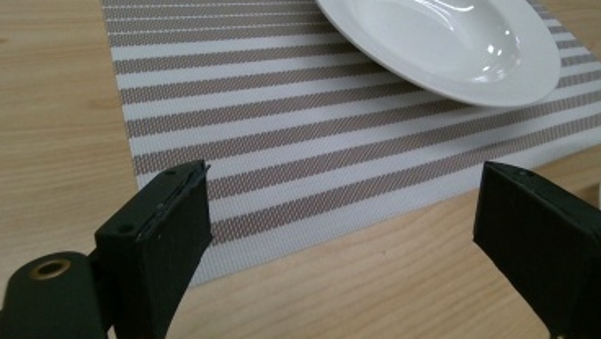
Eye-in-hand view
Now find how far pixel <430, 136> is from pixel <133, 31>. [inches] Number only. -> 8.0
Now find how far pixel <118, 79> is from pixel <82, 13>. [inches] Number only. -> 2.2
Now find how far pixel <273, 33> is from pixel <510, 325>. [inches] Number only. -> 9.1
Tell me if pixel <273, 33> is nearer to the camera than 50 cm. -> Yes
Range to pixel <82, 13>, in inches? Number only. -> 8.5
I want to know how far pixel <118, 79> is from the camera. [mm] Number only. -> 199
